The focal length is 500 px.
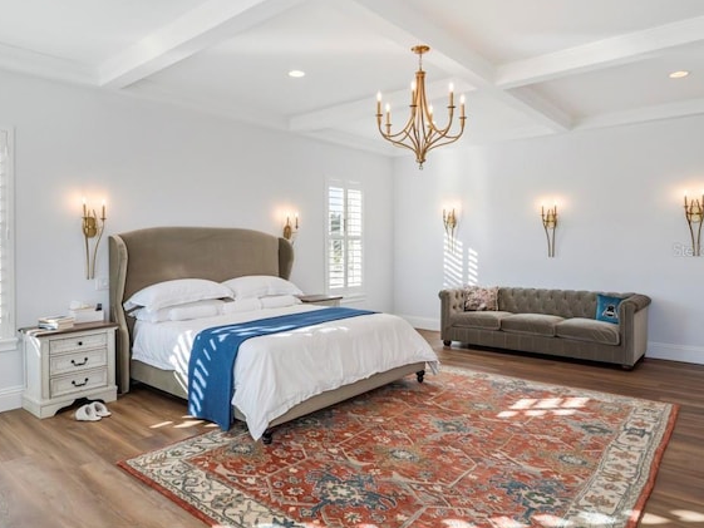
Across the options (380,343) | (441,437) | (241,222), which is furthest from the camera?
(241,222)

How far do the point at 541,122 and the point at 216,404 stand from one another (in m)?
4.83

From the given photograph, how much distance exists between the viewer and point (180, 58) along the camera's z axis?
3.85m

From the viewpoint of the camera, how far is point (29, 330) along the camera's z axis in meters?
4.11

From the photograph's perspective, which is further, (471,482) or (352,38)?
(352,38)

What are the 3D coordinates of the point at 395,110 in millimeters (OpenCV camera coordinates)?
(518, -1811, 5902)

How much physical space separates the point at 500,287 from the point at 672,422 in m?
3.30

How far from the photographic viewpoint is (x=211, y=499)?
2.77 meters

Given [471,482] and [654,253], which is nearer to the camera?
[471,482]

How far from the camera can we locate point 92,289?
15.5ft

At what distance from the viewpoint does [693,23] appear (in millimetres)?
3592

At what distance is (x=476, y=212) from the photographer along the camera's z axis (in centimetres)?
759

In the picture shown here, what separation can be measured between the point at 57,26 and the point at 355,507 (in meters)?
3.91

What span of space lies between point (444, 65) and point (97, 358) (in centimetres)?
386

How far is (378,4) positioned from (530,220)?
470 cm

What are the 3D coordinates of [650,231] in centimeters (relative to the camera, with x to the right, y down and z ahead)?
(364, -40, 619)

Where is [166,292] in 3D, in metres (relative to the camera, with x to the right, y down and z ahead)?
(-1.73, 0.27, 4.67)

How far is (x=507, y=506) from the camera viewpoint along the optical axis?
8.98 ft

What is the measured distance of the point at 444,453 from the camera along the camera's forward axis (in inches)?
134

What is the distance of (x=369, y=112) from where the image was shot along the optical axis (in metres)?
5.64

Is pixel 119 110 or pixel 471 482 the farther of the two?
pixel 119 110

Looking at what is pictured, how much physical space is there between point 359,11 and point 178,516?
312 cm

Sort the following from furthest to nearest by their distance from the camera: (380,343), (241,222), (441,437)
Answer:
(241,222), (380,343), (441,437)
